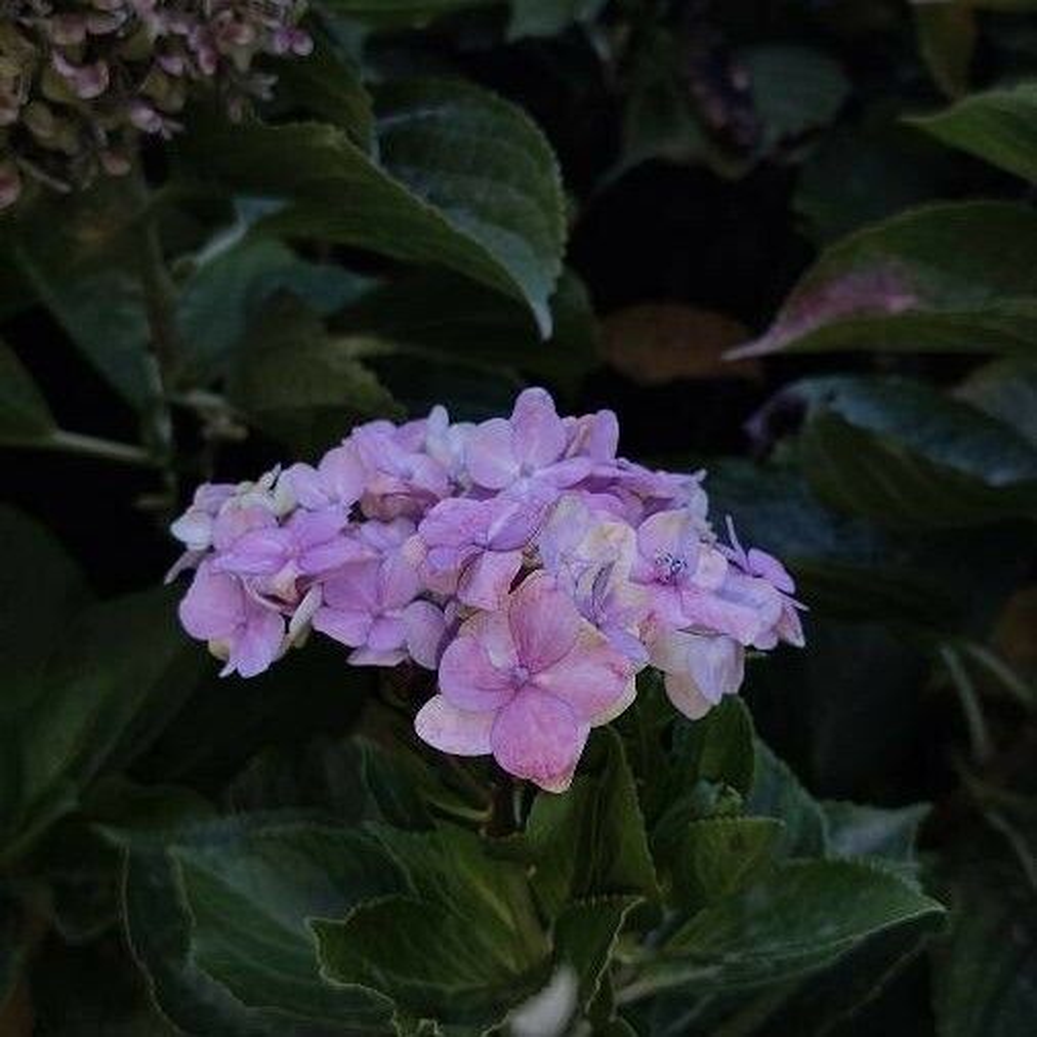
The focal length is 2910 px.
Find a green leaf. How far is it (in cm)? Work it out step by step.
Location: (417, 187)
Endpoints: (187, 142), (564, 216)
Apparent span = √((564 - 187)² + (216 - 142)²) = 384 px
Actual span ≈ 9.4 cm
Depth = focal length × actual span / apparent span = 2910 × 9.4 / 384 = 71.2 cm
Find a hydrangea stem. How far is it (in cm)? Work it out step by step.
Location: (158, 330)
Endpoints: (138, 162), (171, 507)
Apparent span = √((171 - 138)² + (507 - 162)²) = 347 px
Actual span ≈ 9.2 cm
Depth = focal length × actual span / apparent span = 2910 × 9.2 / 347 = 77.2 cm
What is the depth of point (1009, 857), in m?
0.770
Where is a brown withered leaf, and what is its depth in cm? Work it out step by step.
Location: (673, 343)
Endpoints: (601, 337), (757, 361)
Apparent span = √((757 - 601)² + (361 - 337)²) = 158 px
Actual span ≈ 5.0 cm
Depth = focal length × actual span / apparent span = 2910 × 5.0 / 158 = 92.1 cm
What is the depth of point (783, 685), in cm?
80.4
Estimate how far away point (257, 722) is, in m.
0.761
